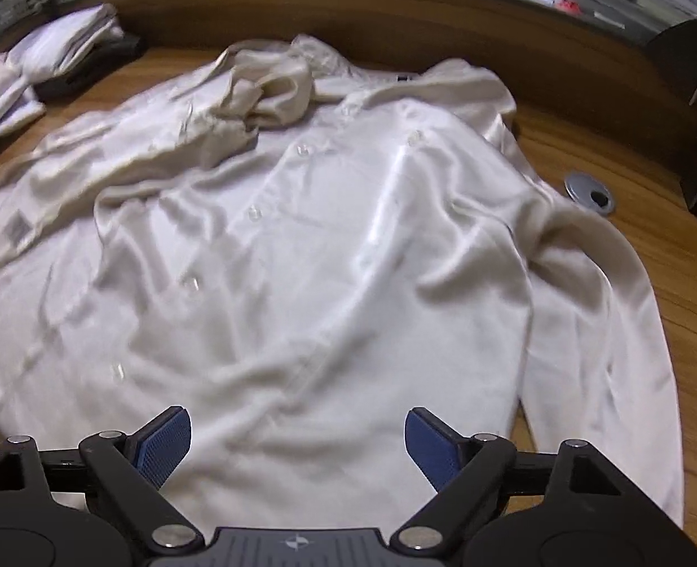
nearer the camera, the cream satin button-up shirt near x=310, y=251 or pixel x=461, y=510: pixel x=461, y=510
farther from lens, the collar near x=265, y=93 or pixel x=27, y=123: pixel x=27, y=123
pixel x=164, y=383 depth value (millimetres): 254
